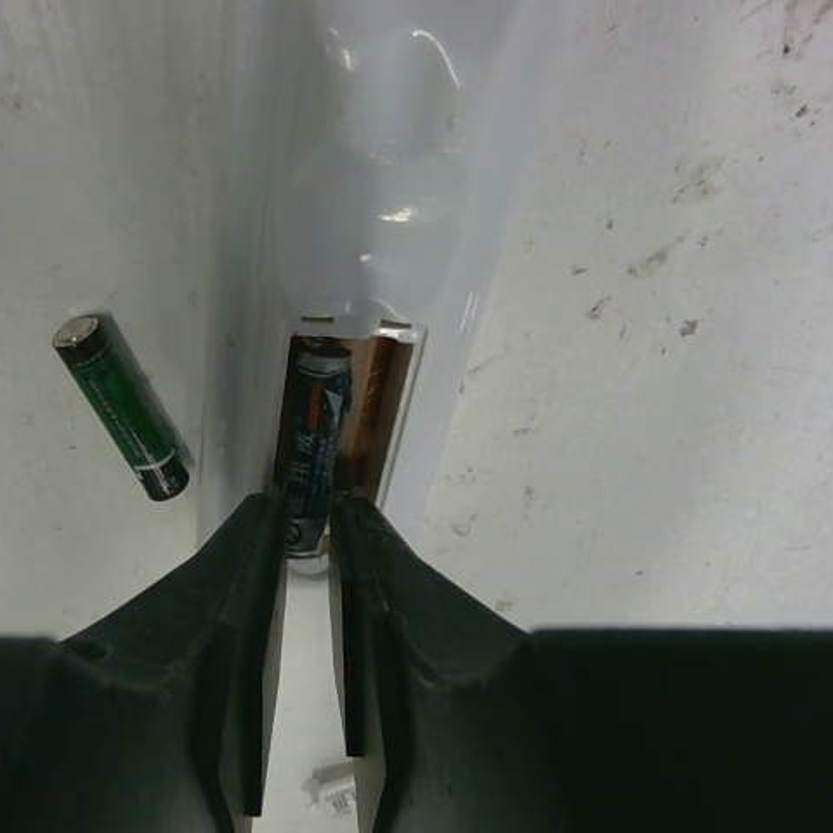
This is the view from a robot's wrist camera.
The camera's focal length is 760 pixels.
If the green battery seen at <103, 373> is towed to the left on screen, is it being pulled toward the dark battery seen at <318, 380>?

no

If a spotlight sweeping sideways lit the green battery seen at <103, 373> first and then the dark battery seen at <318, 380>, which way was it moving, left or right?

right

